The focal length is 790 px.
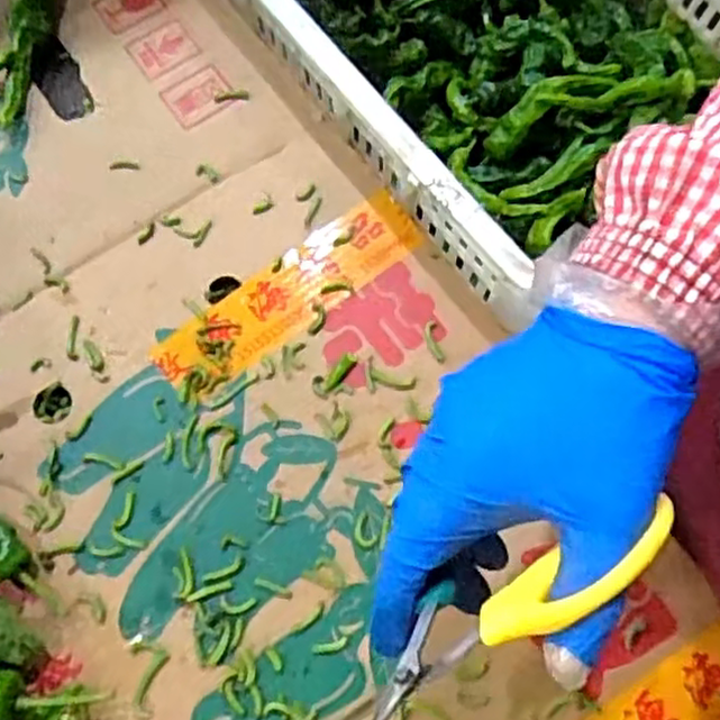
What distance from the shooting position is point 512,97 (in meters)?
0.664

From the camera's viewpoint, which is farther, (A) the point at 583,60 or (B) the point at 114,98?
(A) the point at 583,60

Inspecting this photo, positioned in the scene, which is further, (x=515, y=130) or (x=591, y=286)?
(x=515, y=130)

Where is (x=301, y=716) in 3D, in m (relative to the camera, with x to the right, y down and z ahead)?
(-0.032, 0.192, 0.451)

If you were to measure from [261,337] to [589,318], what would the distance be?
273 millimetres

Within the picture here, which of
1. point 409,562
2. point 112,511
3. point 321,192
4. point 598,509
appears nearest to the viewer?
point 598,509

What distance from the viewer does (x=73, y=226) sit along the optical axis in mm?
529

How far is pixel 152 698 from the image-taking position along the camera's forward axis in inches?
17.84

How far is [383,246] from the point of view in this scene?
52.8 cm

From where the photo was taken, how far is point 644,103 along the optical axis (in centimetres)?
62.7

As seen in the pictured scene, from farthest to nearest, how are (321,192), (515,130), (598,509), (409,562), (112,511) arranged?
(515,130) > (321,192) > (112,511) > (409,562) > (598,509)

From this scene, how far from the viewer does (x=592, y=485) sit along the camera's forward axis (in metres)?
0.273

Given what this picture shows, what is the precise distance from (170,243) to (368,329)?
14.9cm

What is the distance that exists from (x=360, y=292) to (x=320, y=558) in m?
0.168

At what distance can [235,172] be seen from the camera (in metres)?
0.543

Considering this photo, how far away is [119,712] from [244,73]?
416 mm

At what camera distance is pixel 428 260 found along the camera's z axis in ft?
1.727

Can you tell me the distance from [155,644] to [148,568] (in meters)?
0.040

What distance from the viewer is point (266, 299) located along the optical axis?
1.693ft

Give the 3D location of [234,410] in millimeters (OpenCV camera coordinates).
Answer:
(-79, 30, 493)

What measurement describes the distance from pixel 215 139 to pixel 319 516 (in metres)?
0.270

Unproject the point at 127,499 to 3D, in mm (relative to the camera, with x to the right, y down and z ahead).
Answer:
(-140, 82, 480)
